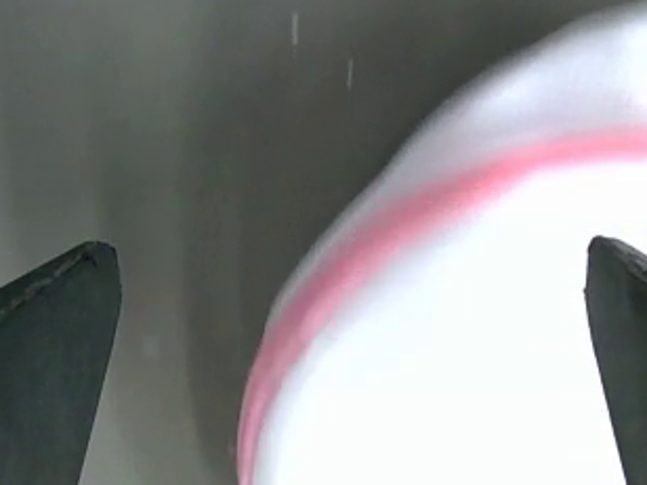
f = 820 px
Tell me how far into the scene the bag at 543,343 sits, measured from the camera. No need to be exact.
19 centimetres

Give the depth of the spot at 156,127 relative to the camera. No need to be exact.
21 centimetres

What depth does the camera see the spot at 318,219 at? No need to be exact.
23 centimetres

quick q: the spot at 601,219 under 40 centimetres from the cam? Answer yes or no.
yes

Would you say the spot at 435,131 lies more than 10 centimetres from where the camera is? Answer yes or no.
yes

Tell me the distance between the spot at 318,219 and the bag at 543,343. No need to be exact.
8 centimetres

